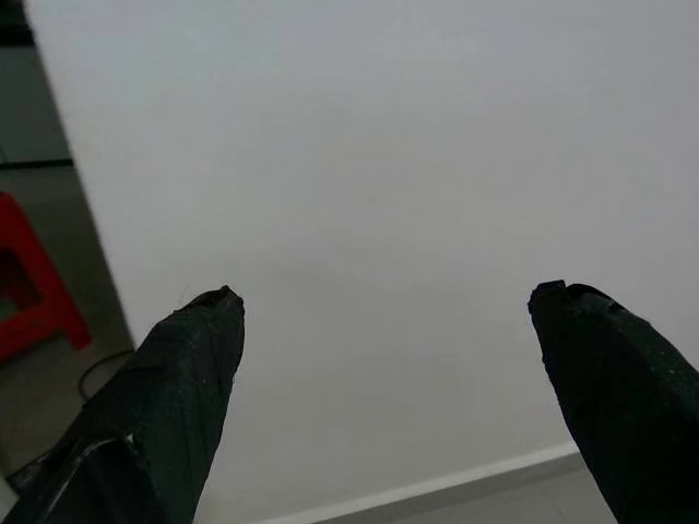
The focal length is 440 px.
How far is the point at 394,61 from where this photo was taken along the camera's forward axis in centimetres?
39.5

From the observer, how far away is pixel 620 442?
76 millimetres

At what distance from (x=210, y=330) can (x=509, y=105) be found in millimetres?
457

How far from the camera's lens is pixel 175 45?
33.3 cm

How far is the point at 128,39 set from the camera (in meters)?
0.322

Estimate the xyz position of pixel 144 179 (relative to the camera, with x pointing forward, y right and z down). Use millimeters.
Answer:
(378, -172, -64)

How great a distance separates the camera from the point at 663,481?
2.75 inches

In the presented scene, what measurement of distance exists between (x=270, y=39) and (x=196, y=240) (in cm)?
18.9

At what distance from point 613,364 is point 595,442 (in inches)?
0.73

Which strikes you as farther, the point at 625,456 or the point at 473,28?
the point at 473,28

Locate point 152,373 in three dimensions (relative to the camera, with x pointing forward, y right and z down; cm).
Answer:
(6.9, -3.0, 1.8)

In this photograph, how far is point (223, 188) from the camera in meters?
0.404

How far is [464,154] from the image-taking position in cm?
47.4

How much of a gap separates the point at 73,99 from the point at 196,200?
0.117 meters

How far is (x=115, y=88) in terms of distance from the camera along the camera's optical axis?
0.336m

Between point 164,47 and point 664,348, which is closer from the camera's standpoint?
point 664,348

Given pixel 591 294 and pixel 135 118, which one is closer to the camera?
pixel 591 294

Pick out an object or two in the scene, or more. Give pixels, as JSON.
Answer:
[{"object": "red stool", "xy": [32, 295]}]
